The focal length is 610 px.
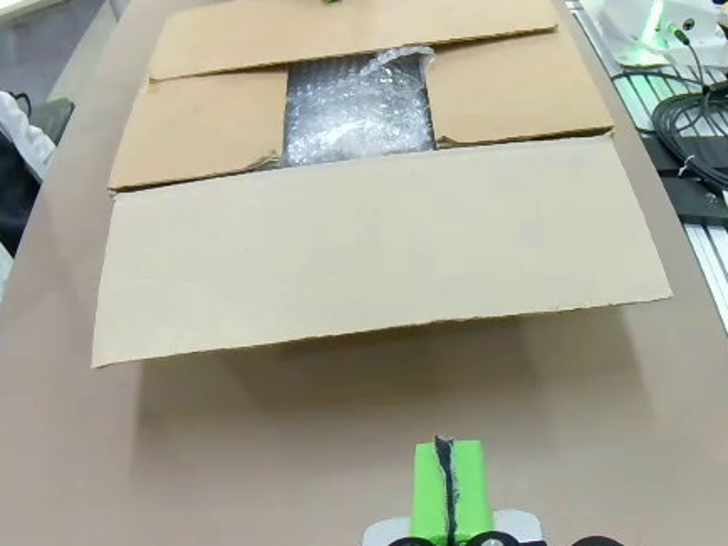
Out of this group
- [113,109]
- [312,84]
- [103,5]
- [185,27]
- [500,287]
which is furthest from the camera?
[103,5]

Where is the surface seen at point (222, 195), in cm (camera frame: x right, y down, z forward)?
(-9.2, -5.1, 38.6)

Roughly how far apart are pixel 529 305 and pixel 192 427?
240 millimetres

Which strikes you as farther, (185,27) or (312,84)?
(185,27)

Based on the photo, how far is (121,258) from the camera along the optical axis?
366 mm

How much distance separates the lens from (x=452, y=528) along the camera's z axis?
0.11m

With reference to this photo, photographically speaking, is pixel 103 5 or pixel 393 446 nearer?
pixel 393 446

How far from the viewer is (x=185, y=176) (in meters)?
0.40

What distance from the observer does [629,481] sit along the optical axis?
34.2cm

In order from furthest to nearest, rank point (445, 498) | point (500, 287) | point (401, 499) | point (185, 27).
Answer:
point (185, 27)
point (401, 499)
point (500, 287)
point (445, 498)

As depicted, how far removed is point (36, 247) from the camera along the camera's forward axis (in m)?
0.52

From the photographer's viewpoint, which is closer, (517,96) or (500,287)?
(500,287)

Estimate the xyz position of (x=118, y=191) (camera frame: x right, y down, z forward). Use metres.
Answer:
(-0.174, -0.058, 0.403)

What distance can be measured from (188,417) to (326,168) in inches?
7.64

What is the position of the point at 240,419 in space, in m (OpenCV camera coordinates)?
(-0.085, 0.099, 0.399)

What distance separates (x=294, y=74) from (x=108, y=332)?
251 mm

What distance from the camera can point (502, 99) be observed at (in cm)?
41.6

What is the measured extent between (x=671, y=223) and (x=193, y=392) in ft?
1.31

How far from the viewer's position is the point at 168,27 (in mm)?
527

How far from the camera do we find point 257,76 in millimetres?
462

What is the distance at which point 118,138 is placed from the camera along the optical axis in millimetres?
599

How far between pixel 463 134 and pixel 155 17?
1.866 feet

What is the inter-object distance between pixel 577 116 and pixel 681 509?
0.27 metres
